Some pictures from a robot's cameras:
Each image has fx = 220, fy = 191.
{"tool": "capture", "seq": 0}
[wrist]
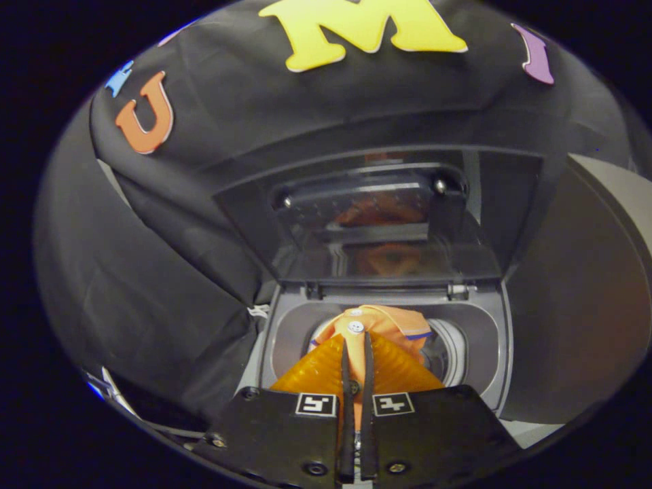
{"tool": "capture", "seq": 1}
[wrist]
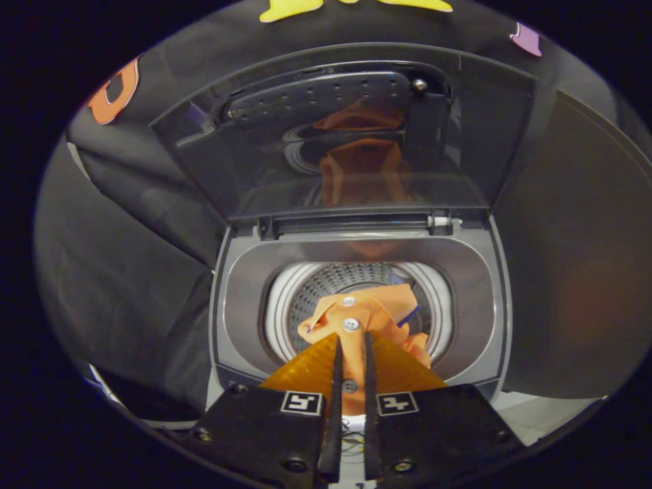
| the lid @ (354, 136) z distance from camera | 15.2 cm. |
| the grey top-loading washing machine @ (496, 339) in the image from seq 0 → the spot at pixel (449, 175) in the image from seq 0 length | 23.0 cm. |
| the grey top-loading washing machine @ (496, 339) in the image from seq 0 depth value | 18.0 cm. |
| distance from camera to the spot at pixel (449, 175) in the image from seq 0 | 15.0 cm. |
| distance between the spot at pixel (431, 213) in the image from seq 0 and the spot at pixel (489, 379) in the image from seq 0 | 24.1 cm. |
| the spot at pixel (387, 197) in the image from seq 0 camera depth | 18.0 cm. |
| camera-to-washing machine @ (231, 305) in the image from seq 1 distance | 25.0 cm. |
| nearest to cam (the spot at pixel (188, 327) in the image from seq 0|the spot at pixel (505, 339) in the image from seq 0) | The spot at pixel (505, 339) in the image from seq 0. |
